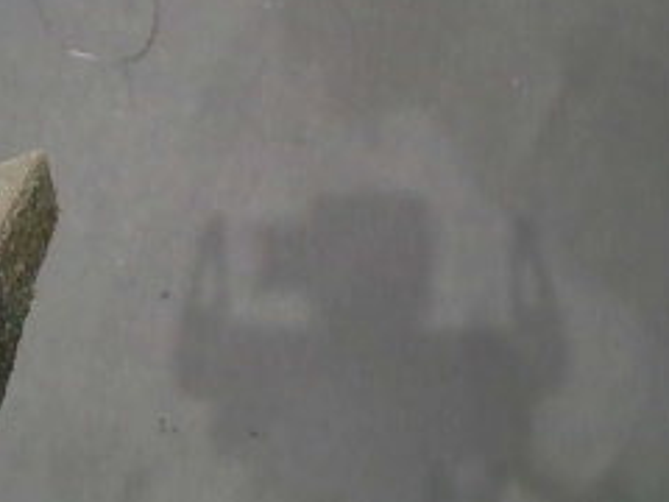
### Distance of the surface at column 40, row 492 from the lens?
Approximately 31.9 centimeters.

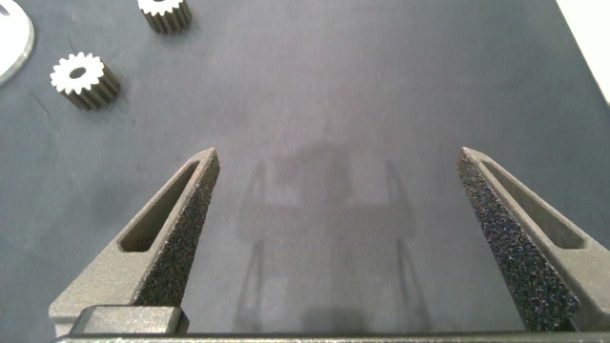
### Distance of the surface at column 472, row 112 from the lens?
Approximately 27.3 centimeters.

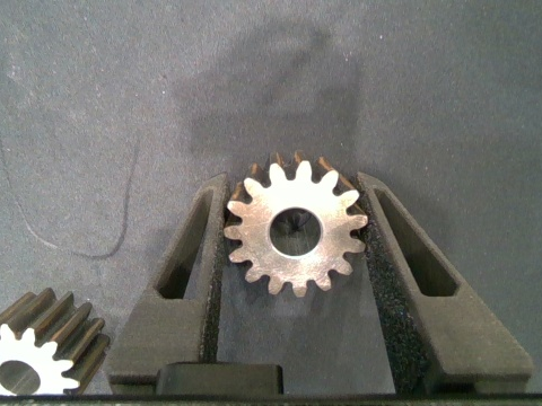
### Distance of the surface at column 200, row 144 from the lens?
Approximately 12.5 centimeters.

